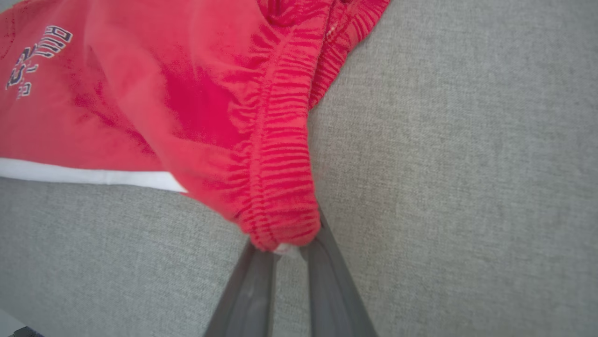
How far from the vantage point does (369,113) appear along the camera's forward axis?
0.109m

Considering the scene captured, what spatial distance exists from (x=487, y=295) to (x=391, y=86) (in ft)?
0.317

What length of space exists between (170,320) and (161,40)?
137mm

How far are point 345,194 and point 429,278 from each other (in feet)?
0.151

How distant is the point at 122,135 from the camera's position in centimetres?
11.5

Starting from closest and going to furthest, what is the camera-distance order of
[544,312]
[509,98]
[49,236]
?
[544,312], [509,98], [49,236]

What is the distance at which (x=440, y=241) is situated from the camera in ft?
0.304

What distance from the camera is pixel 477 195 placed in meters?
0.094

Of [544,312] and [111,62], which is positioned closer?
[544,312]

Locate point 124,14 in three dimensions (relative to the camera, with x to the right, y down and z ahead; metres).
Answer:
(-0.098, -0.087, 0.126)

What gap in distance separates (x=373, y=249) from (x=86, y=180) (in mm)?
153

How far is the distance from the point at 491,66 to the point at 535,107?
27 millimetres

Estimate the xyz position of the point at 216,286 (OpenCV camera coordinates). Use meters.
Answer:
(-0.036, 0.053, 0.100)

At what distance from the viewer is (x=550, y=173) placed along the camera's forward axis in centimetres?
9.2

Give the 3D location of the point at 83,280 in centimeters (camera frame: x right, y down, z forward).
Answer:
(-11.1, 5.9, 11.4)

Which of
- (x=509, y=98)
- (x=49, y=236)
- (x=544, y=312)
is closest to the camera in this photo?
(x=544, y=312)

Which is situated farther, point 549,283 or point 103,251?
point 103,251

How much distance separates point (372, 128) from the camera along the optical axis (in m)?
0.108

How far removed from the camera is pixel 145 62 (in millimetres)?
111

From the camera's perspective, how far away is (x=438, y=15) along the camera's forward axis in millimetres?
121

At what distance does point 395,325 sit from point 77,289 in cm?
15.5

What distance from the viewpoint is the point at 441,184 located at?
0.097 meters

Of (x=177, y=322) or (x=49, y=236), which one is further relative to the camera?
(x=49, y=236)
